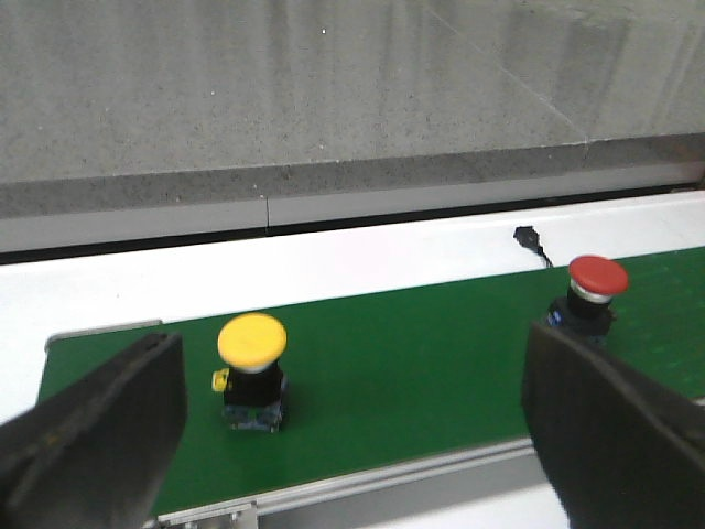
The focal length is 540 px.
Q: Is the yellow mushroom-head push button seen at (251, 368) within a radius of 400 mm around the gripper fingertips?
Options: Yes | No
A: Yes
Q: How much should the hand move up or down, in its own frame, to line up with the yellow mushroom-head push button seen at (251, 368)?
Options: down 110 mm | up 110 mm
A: down 110 mm
